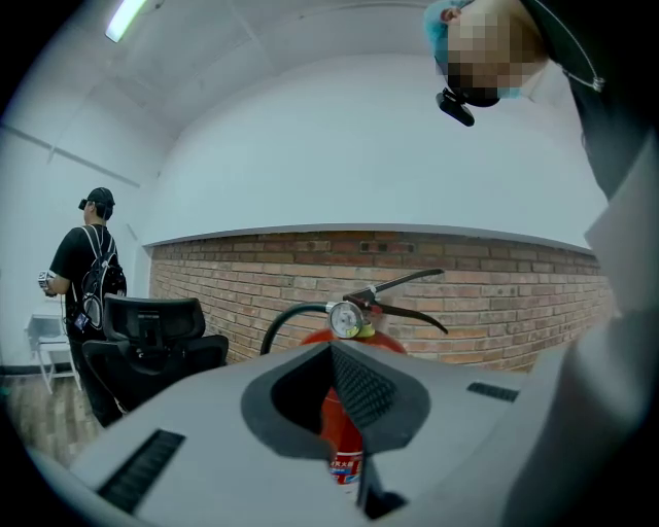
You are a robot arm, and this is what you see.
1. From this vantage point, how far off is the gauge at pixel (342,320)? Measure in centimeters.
14.9 centimeters
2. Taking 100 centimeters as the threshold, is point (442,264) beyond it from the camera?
no
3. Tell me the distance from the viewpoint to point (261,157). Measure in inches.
26.9 inches
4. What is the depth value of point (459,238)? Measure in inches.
21.8 inches
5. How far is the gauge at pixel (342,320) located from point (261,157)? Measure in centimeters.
89.2 centimeters
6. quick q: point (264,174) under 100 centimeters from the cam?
yes
